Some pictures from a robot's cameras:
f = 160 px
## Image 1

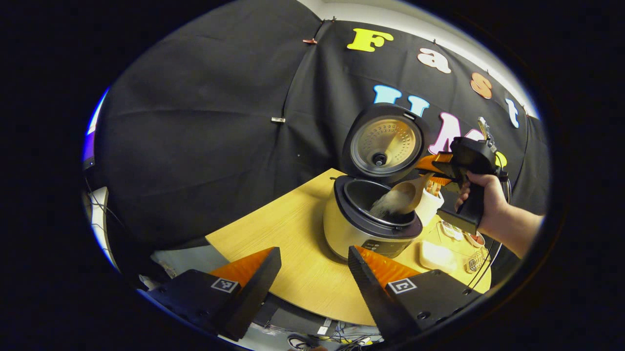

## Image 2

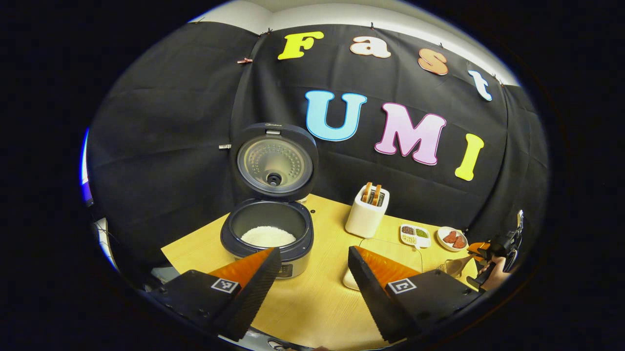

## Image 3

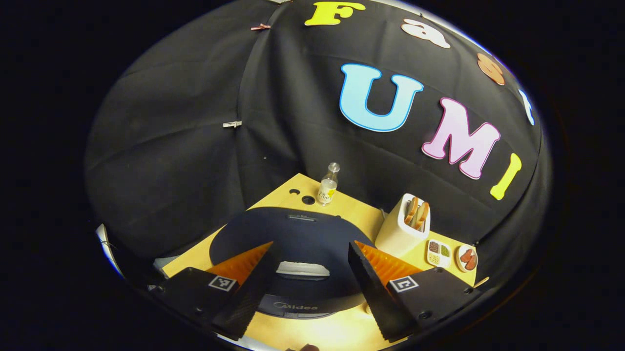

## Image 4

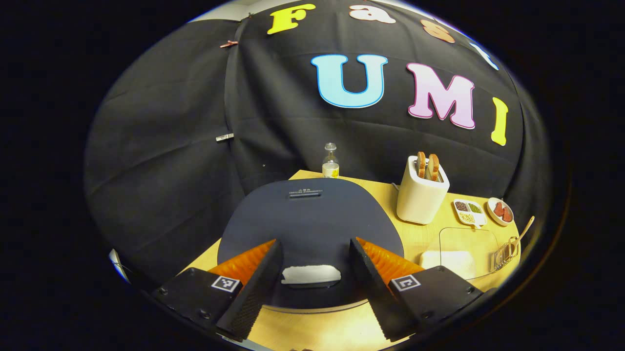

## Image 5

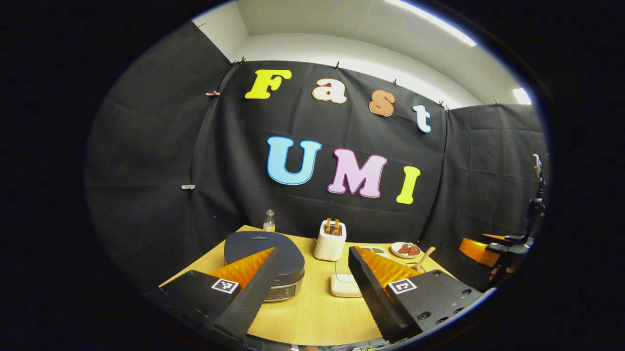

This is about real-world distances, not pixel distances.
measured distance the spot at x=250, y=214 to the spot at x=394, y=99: 1.330 meters.
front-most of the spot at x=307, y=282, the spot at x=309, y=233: The spot at x=307, y=282.
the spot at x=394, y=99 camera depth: 0.862 meters.
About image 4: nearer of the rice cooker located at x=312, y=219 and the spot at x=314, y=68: The rice cooker located at x=312, y=219.
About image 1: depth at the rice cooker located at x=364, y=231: 0.261 meters.
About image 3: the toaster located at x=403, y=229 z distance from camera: 0.365 meters.
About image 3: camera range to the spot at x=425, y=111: 0.428 meters.
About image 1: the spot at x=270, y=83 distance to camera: 0.680 meters.
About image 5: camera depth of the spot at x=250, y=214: 0.914 meters.
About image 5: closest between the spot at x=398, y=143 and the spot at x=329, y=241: The spot at x=329, y=241.
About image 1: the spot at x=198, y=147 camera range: 0.534 meters.
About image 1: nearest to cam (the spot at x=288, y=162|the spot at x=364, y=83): The spot at x=364, y=83.
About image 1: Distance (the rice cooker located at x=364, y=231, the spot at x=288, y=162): 0.847 meters.
